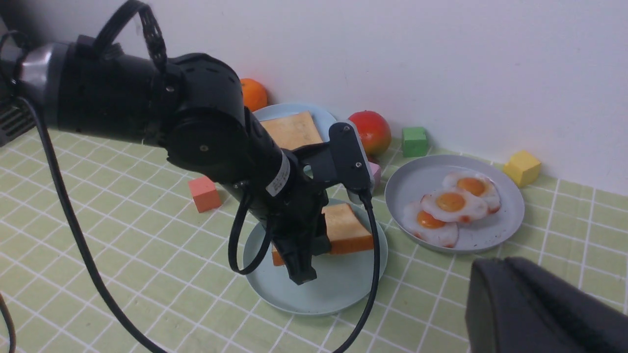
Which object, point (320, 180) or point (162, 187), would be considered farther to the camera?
point (162, 187)

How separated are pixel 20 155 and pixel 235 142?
0.666 meters

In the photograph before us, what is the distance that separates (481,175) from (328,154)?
33.6 cm

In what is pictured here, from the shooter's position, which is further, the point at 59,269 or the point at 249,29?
the point at 249,29

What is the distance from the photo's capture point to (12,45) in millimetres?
281

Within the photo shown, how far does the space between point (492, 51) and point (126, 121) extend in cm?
47.9

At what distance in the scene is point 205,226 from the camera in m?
0.635

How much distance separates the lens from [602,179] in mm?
626

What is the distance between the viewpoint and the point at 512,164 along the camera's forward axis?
0.639 meters

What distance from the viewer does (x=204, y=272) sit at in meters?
0.576

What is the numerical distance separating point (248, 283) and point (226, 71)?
1.031ft

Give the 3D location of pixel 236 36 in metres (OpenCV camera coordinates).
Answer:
(-0.153, -0.261, 0.787)

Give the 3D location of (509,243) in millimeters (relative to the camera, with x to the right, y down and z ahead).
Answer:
(239, 77, 577)

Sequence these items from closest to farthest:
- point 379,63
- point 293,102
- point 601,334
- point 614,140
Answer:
point 601,334
point 614,140
point 379,63
point 293,102

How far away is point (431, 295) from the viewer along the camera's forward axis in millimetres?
530

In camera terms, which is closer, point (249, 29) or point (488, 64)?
point (488, 64)

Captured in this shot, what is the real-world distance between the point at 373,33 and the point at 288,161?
1.124 ft

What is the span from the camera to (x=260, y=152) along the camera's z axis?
35.0 centimetres

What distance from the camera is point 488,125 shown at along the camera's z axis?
66.0 cm

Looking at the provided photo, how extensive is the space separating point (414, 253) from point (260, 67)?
1.464ft

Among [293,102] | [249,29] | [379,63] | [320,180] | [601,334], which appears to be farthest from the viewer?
[293,102]

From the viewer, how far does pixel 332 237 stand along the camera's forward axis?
1.715 feet

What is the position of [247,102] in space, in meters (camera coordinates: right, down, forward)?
(-0.136, -0.146, 0.796)
